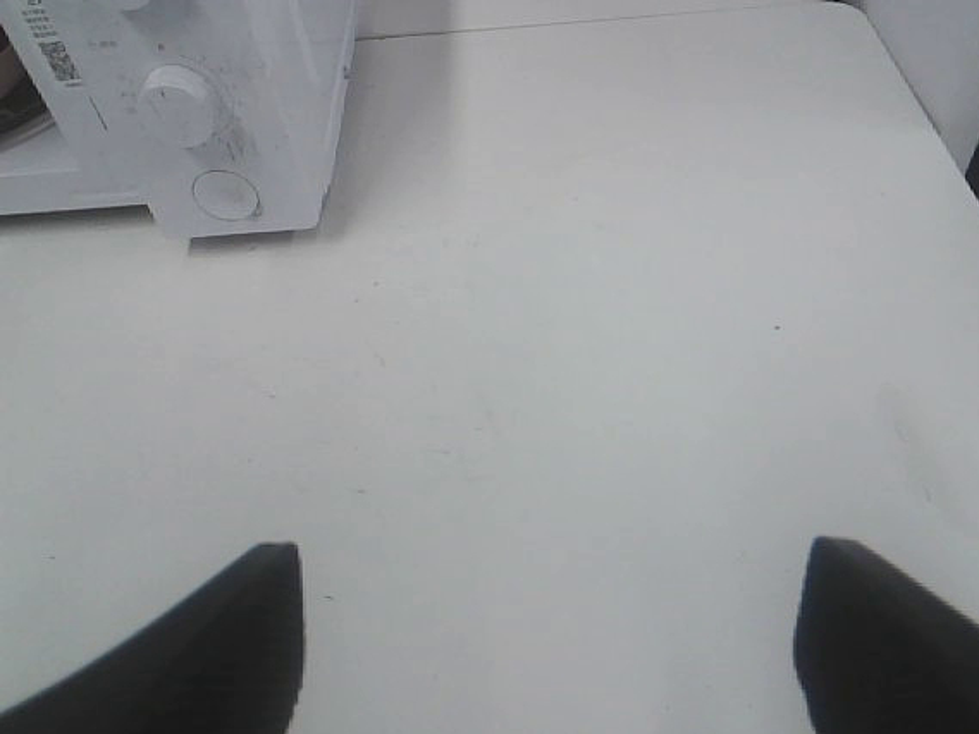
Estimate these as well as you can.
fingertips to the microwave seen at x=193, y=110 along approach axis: 35.5 centimeters.
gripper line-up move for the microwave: Left by 17.1 centimeters / up by 4.3 centimeters.
